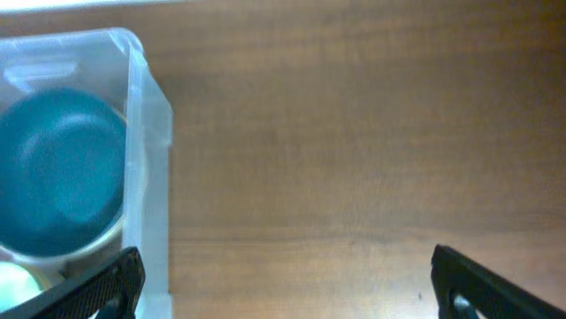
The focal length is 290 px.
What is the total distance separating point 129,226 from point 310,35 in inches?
14.87

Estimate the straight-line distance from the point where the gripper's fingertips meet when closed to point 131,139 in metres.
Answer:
0.244

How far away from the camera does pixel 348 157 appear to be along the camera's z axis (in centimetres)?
41.0

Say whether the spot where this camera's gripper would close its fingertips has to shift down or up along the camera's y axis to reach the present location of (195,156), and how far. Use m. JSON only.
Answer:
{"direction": "up", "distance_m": 0.038}

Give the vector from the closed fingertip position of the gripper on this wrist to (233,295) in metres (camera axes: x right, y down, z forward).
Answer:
(-0.061, 0.142, 0.274)

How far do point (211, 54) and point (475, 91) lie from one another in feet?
1.347

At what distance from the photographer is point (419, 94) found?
431 millimetres

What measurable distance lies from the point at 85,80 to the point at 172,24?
0.183m

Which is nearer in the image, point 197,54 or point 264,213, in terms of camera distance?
point 264,213

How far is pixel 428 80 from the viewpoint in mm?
437

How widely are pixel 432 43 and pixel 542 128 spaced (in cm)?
19.9

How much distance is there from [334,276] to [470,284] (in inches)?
12.69

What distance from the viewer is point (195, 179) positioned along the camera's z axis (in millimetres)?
407

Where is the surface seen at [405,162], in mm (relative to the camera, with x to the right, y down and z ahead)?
(177, 6, 406)

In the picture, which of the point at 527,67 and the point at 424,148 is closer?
the point at 424,148

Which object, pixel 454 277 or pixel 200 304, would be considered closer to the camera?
pixel 454 277

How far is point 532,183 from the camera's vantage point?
39.3cm

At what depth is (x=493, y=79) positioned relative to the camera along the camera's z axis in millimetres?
435

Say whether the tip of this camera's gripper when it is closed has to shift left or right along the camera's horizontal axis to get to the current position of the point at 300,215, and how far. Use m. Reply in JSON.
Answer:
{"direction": "right", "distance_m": 0.027}

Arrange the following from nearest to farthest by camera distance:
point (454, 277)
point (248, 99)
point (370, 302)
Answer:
1. point (454, 277)
2. point (370, 302)
3. point (248, 99)

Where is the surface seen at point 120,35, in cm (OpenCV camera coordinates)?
(-17.2, -13.3, 30.7)

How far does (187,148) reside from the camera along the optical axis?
41.9cm

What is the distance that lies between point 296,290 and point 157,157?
0.254 meters

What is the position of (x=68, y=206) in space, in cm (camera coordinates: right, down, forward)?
(-28.3, 6.5, 38.0)

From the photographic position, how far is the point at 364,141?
1.361 ft

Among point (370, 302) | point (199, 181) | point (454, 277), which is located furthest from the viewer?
point (199, 181)

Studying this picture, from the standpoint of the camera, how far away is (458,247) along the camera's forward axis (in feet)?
1.231
